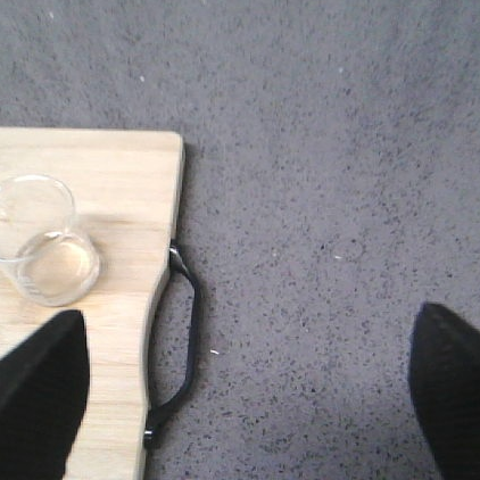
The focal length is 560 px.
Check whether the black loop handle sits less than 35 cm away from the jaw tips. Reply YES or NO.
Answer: YES
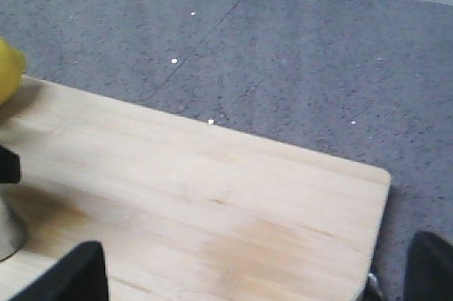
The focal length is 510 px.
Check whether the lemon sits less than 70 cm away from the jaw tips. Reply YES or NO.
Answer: YES
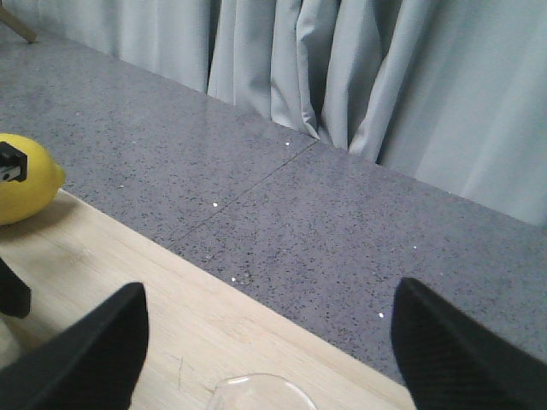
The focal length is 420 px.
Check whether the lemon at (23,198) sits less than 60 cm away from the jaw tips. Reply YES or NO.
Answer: YES
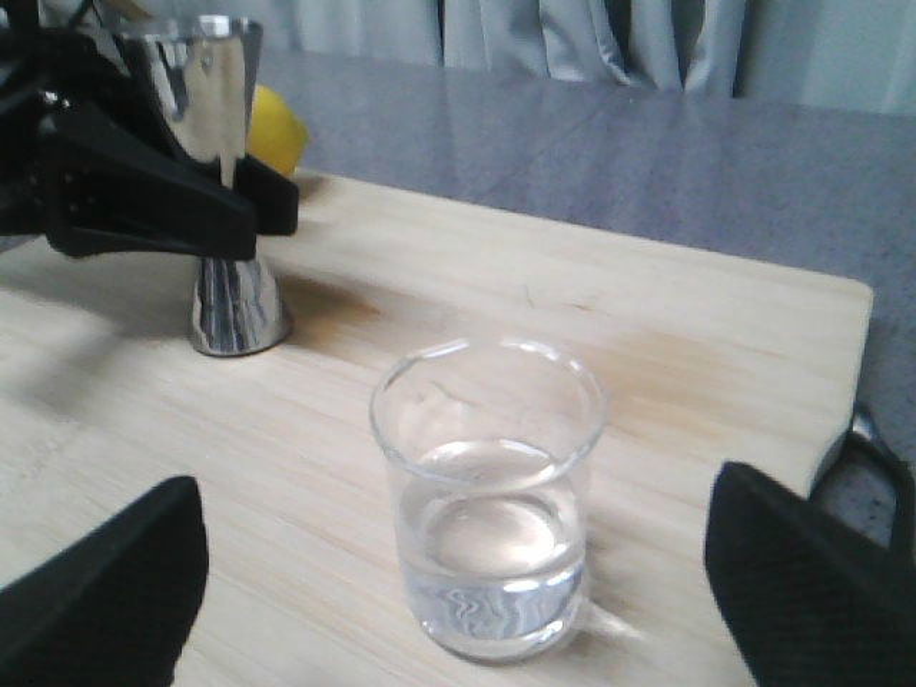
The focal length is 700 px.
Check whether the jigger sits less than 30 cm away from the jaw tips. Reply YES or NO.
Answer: YES
